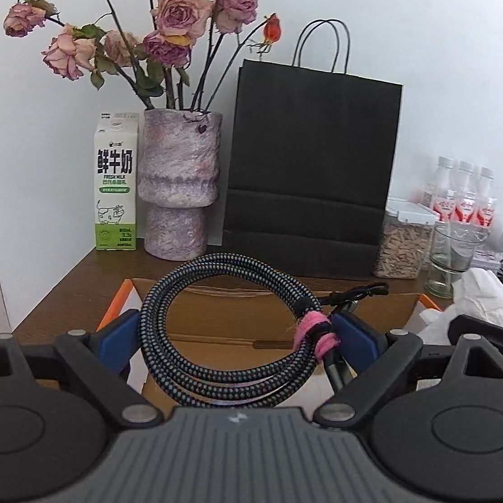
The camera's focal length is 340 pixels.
The width of the vase seen at (x=178, y=173) is 12.8 cm.
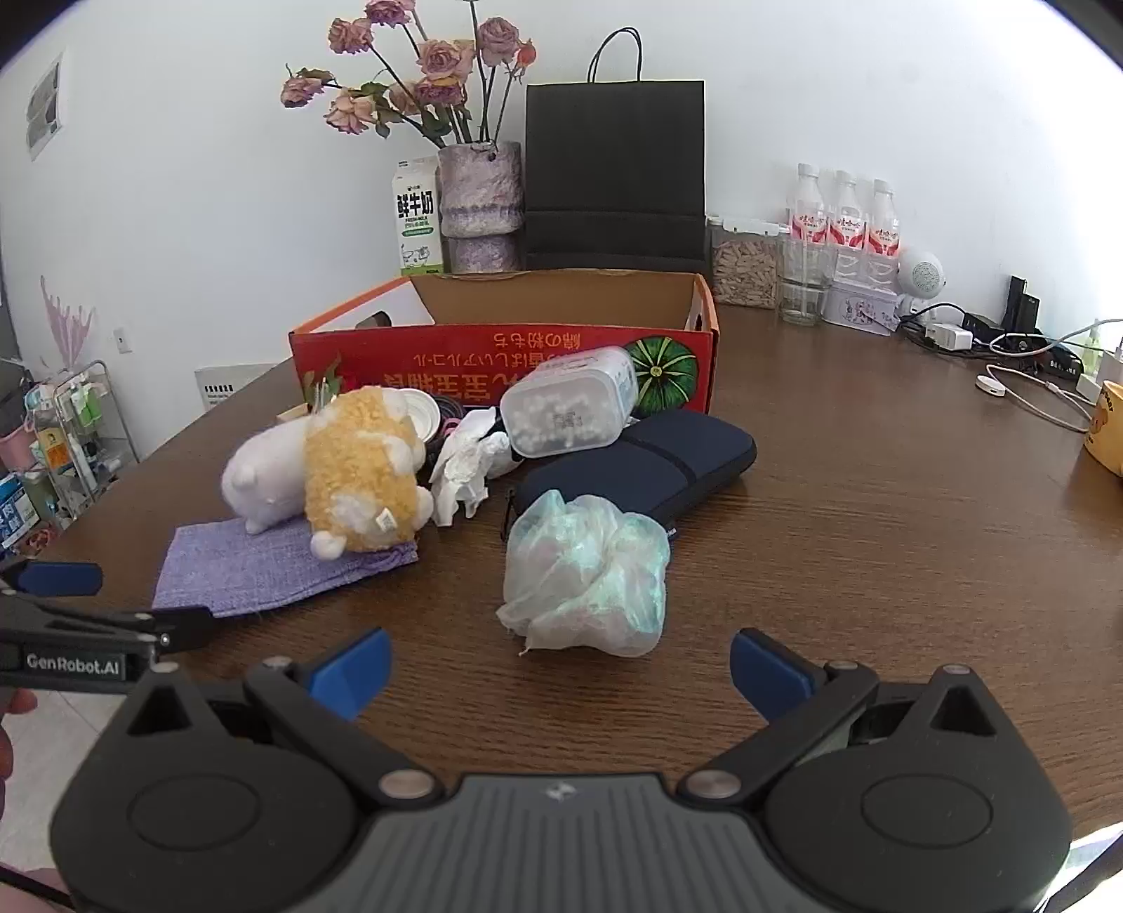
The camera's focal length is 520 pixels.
The width of the plastic bag seen at (x=587, y=565) is 5.8 cm.
